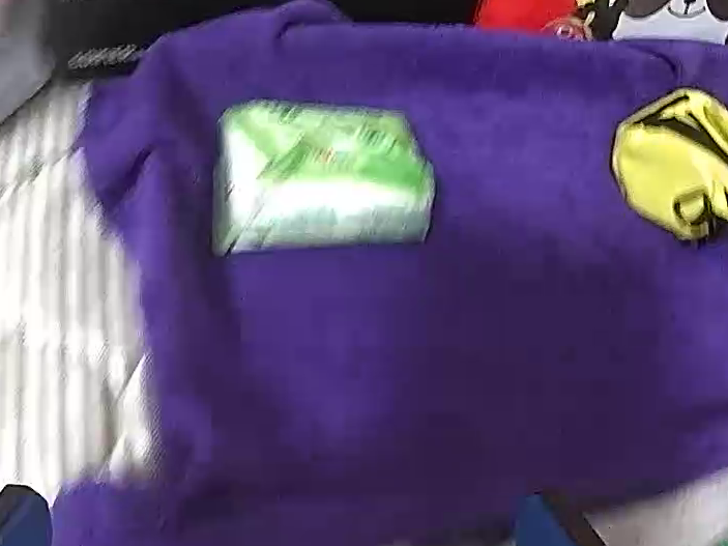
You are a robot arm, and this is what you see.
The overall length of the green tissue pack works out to 8 cm.
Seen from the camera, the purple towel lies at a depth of 21 cm.
